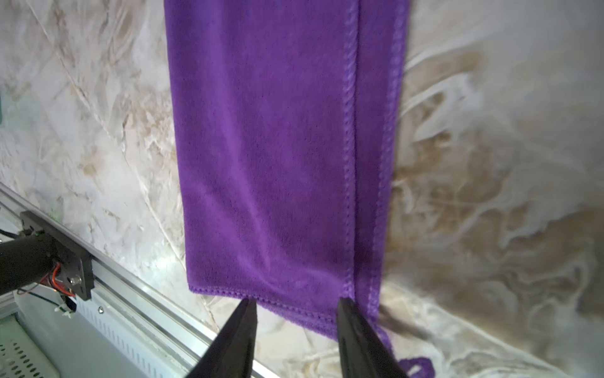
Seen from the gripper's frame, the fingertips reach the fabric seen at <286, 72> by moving 0.3 inches left, 3.5 inches up and 2.6 inches forward.
